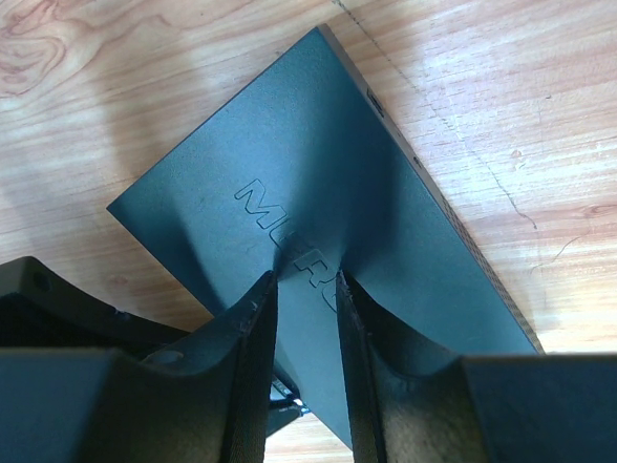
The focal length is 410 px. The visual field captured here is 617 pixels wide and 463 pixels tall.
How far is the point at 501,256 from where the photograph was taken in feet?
0.536

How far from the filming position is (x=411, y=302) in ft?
0.490

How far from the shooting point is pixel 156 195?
0.472 ft

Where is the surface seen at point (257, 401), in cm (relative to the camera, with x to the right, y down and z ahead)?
(-1.2, 3.9, 9.4)

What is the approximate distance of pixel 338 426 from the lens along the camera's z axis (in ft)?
0.622

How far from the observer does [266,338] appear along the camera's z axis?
104mm

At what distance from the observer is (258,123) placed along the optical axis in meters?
0.126

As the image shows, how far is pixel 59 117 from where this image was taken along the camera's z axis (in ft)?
0.531

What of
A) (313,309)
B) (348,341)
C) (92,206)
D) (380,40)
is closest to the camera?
(348,341)

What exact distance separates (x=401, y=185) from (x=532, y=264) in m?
0.076

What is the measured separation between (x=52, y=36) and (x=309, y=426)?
0.223 m

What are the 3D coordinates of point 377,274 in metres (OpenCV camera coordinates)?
(0.025, 0.015, 0.146)

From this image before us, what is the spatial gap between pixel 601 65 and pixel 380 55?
0.070 m

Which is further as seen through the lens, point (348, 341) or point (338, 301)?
point (338, 301)

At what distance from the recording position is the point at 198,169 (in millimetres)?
137

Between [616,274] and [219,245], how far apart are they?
0.156 meters

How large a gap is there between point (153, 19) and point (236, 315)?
10.8 cm

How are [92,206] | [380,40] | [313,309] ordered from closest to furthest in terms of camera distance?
[380,40] < [313,309] < [92,206]

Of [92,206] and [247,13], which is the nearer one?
[247,13]

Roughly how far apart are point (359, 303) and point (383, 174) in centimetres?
4.3

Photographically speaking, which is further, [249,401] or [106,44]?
[106,44]

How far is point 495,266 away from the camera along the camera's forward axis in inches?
6.51

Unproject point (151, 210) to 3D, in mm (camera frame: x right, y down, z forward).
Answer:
(-57, -8, 147)
